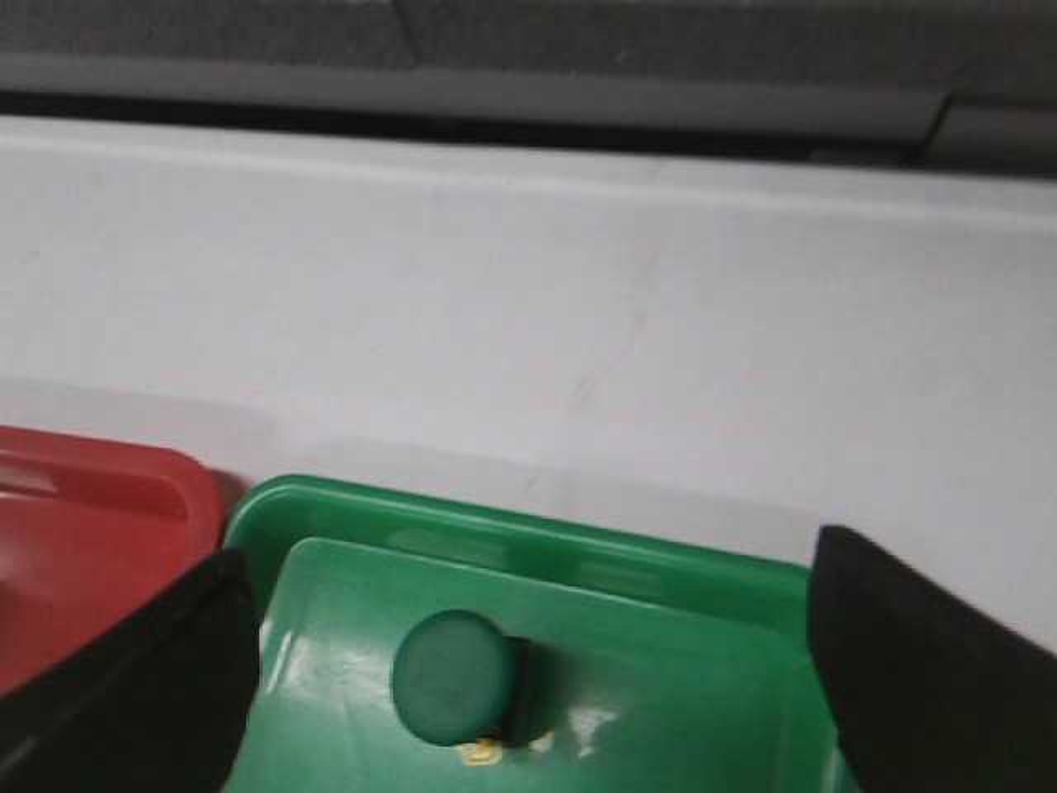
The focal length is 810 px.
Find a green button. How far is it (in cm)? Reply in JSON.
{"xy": [453, 668], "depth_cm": 24.5}
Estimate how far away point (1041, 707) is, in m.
0.069
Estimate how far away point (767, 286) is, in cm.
36.4
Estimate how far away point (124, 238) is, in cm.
43.1
